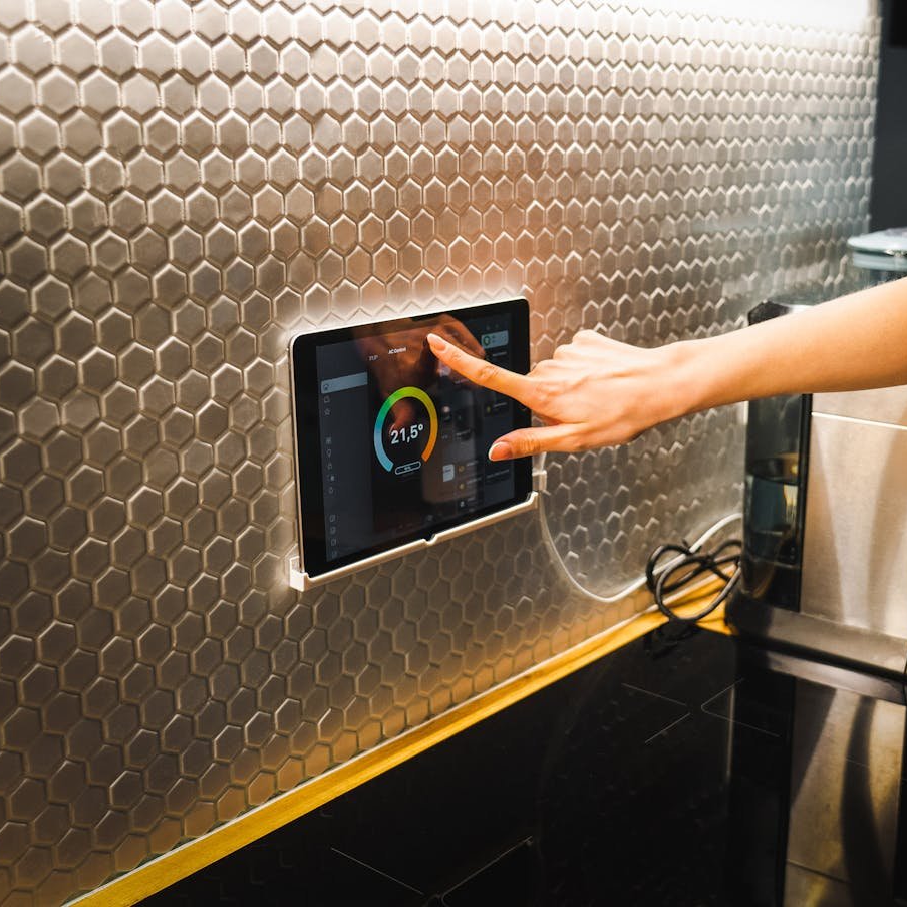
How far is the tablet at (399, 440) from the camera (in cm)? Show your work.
Opposite edges: (526, 301), (306, 580)
True size ≈ 28.3 cm
Size in the image = sqrt((526 - 306)^2 + (580 - 301)^2) = 355 px
Focal length ≈ 1200 px
Depth = focal length * true size / size in the image = 1200 * 28.3 / 355 = 95.7 cm
